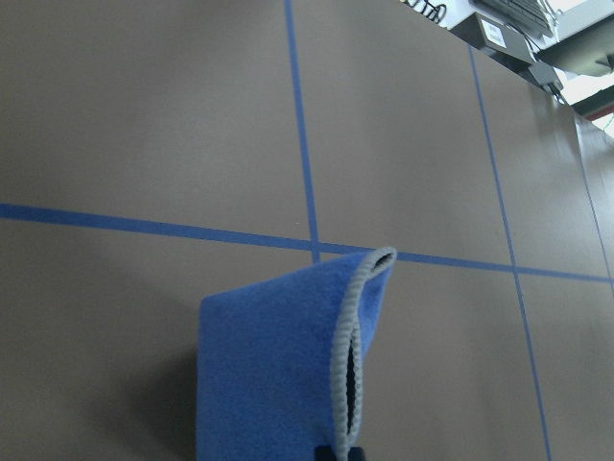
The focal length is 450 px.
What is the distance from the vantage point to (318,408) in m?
0.174

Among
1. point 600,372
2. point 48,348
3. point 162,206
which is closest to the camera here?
point 48,348

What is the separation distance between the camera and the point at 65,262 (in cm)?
29.9

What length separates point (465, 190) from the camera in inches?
25.46

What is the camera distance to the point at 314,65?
0.511 meters

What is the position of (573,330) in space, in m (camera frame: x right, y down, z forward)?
(0.447, 0.164, 0.749)

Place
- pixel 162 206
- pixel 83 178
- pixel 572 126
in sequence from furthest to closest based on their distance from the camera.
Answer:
1. pixel 572 126
2. pixel 162 206
3. pixel 83 178

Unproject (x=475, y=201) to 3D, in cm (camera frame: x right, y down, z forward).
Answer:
(24.7, -4.7, 65.6)

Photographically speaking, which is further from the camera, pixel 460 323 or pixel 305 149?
pixel 460 323

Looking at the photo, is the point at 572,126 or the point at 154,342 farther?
the point at 572,126

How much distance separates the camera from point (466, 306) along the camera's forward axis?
1.885 feet

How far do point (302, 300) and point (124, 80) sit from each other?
0.872 ft

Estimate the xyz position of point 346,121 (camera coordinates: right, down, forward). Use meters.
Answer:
(0.046, -0.130, 0.520)

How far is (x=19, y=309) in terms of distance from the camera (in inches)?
10.87

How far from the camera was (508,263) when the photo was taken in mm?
670

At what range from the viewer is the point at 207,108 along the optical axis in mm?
404

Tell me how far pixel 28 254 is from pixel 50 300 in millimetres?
32

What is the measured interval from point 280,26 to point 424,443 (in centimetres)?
47.3

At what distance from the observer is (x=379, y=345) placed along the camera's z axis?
460 millimetres

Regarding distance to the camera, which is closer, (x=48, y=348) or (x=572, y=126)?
(x=48, y=348)

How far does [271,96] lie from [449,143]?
31.4 centimetres

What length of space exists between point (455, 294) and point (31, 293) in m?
0.462

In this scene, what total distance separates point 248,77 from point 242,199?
0.432ft
